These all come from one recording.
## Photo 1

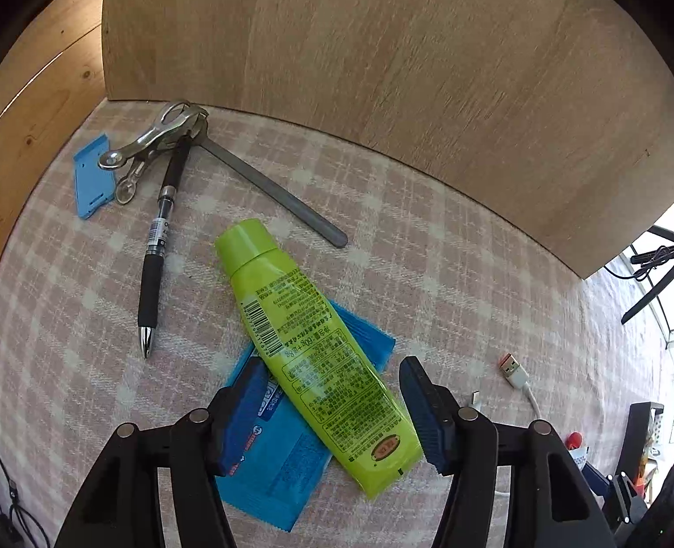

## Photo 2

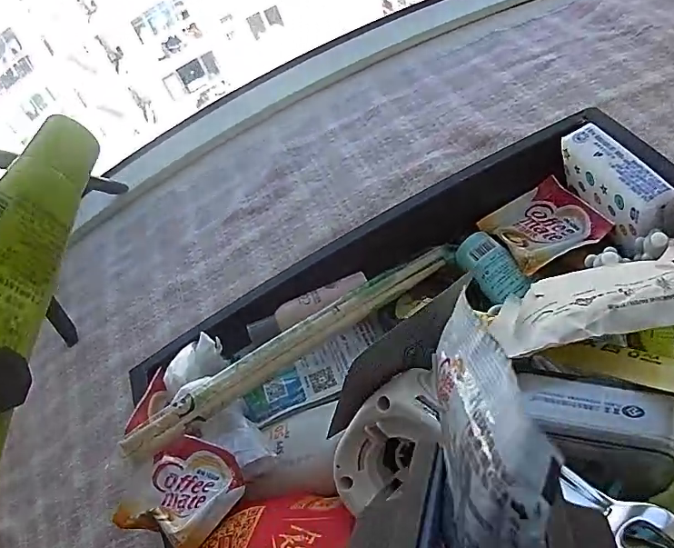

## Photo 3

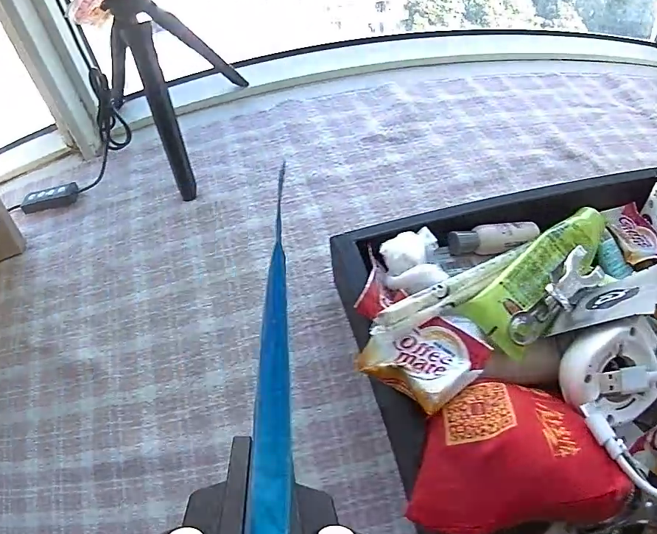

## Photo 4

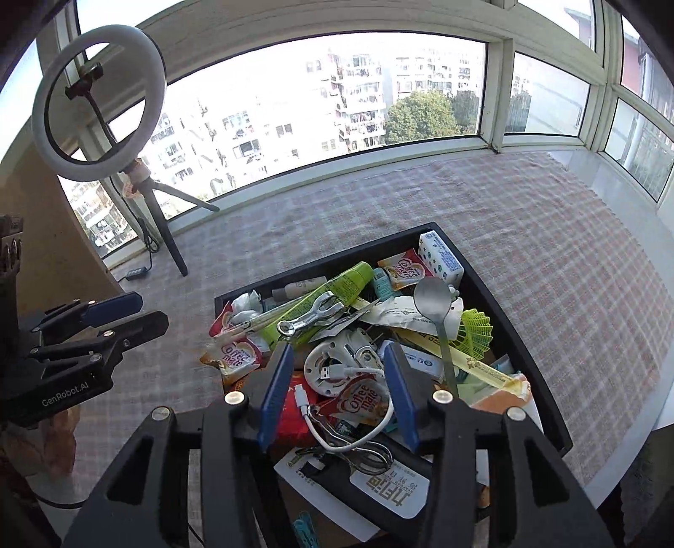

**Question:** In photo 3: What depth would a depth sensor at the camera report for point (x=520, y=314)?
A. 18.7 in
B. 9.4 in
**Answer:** B. 9.4 in

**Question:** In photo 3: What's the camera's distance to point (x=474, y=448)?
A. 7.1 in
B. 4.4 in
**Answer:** A. 7.1 in

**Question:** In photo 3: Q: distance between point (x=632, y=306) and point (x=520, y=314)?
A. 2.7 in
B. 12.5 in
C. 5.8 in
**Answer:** A. 2.7 in

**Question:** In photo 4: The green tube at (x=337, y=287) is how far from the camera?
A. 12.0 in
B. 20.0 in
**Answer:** A. 12.0 in

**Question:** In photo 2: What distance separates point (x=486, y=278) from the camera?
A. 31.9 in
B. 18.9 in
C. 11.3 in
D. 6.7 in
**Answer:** C. 11.3 in

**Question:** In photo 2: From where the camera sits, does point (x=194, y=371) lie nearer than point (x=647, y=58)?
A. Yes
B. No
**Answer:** A. Yes

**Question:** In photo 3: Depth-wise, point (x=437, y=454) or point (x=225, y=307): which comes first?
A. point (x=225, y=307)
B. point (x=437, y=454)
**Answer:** B. point (x=437, y=454)

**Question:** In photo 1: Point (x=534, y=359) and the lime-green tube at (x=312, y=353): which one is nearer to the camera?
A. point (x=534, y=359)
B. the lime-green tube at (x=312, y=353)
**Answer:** B. the lime-green tube at (x=312, y=353)

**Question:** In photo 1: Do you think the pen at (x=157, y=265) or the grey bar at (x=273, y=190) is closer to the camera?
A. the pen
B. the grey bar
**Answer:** A. the pen

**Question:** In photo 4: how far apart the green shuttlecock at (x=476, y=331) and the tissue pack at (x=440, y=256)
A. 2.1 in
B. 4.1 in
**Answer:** B. 4.1 in

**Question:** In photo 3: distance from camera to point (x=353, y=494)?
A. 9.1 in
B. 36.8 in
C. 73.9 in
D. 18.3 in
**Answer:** A. 9.1 in

